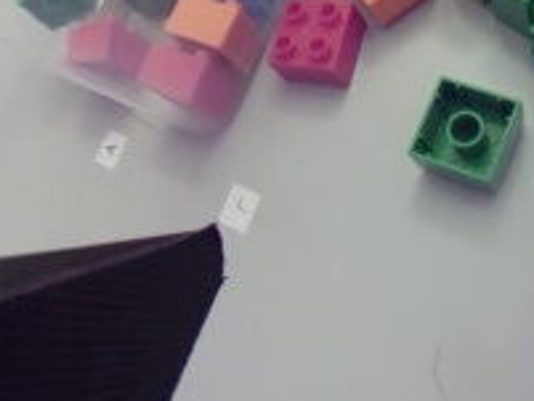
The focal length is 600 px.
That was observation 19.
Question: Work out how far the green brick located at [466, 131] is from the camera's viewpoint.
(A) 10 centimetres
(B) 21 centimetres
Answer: (B)

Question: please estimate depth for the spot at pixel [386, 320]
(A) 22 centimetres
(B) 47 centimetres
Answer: (A)

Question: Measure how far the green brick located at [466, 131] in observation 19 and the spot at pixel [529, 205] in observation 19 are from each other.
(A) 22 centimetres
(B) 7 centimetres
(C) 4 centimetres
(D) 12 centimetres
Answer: (C)

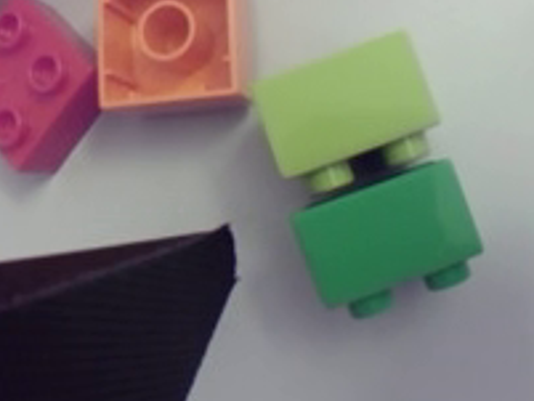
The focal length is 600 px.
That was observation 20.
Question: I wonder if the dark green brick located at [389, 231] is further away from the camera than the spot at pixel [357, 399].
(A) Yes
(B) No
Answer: (B)

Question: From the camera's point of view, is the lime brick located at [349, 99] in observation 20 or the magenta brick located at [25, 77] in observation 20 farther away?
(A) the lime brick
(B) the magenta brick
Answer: (B)

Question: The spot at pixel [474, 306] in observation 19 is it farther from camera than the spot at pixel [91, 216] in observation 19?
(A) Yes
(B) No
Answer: (B)

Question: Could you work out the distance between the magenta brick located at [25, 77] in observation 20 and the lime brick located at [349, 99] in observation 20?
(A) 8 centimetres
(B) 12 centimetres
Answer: (A)

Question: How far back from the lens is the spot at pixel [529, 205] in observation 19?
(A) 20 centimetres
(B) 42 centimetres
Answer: (A)

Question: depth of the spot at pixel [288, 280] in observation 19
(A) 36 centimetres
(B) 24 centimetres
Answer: (B)

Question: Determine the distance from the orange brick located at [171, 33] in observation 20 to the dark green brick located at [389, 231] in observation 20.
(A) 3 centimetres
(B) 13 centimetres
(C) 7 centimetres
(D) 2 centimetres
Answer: (C)

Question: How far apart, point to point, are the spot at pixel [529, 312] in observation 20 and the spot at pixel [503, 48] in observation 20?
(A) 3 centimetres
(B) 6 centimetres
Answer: (B)

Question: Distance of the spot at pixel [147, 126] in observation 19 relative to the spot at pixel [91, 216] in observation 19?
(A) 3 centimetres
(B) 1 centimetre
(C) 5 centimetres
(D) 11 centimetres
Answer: (C)

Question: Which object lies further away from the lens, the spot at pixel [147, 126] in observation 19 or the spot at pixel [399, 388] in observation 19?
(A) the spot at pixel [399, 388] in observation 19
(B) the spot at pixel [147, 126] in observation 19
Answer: (B)

